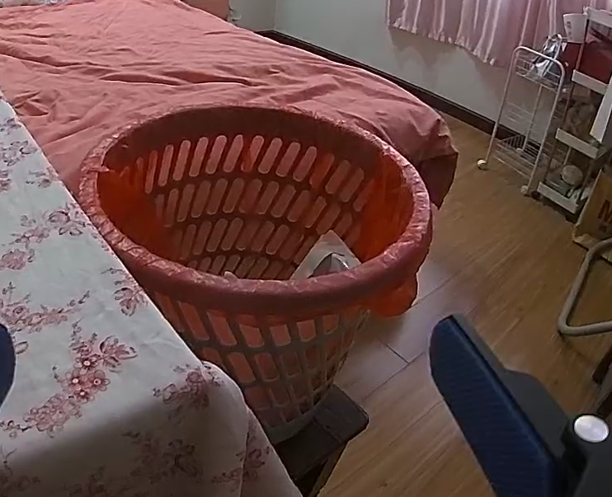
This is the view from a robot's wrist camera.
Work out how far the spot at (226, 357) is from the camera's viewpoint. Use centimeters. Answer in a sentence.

The spot at (226, 357) has a depth from the camera of 35.1 cm.

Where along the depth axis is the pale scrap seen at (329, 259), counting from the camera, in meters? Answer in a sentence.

The distance between the lens and the pale scrap seen at (329, 259) is 0.469 m.

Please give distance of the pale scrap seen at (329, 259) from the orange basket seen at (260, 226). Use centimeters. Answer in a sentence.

In the real scene, the pale scrap seen at (329, 259) and the orange basket seen at (260, 226) are separated by 12.6 cm, point to point.

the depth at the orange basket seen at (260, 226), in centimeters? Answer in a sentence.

Seen from the camera, the orange basket seen at (260, 226) lies at a depth of 56.6 cm.

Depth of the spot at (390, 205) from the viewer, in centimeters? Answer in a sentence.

The spot at (390, 205) is at a depth of 43.8 cm.

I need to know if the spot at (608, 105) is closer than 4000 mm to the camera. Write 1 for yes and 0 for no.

1

